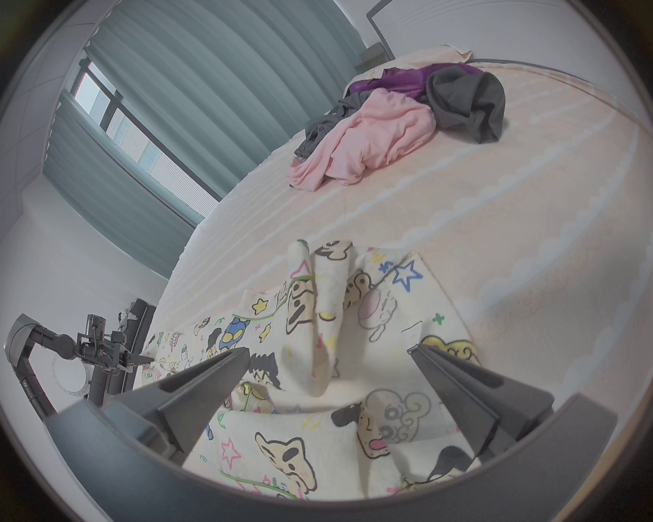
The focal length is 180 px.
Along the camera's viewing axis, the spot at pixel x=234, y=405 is 15cm out.
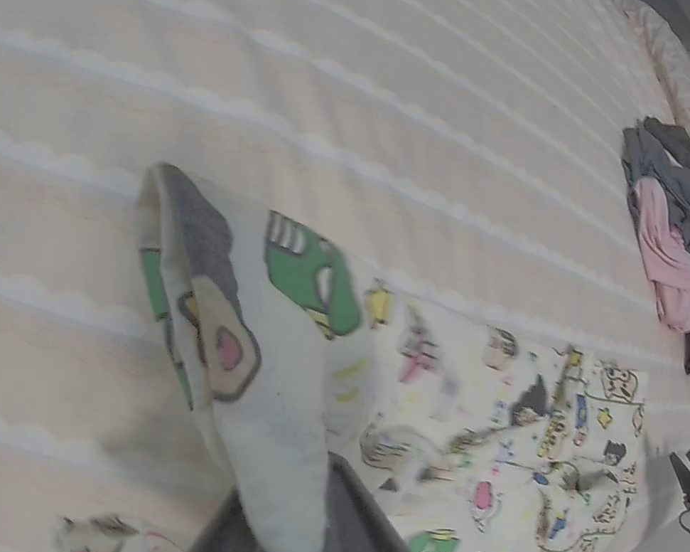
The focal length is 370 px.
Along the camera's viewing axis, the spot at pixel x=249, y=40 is 25cm out.
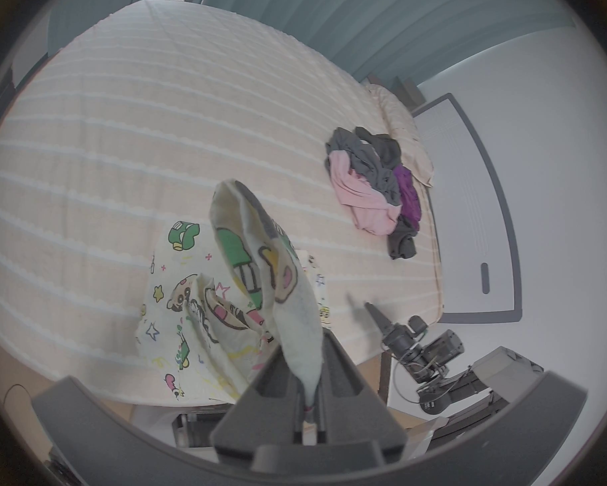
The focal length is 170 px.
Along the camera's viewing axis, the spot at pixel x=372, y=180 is 48cm out.
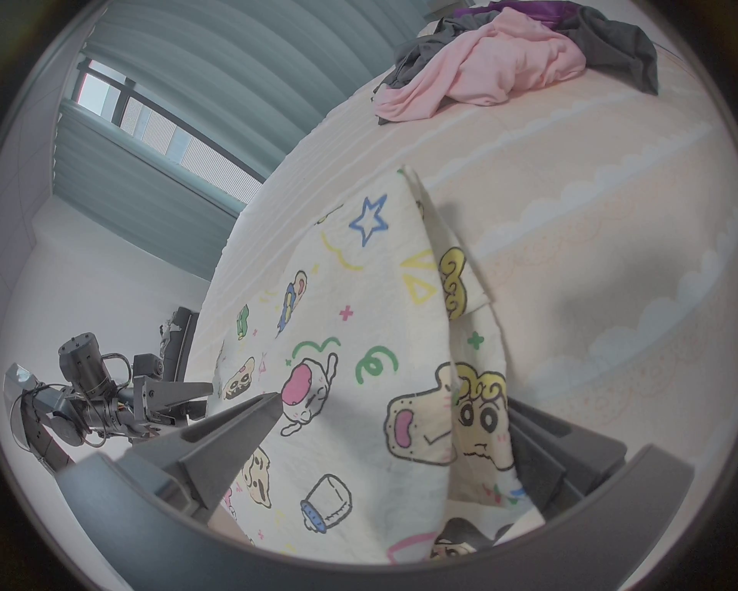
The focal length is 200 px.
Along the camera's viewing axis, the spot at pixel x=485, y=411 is 6cm out.
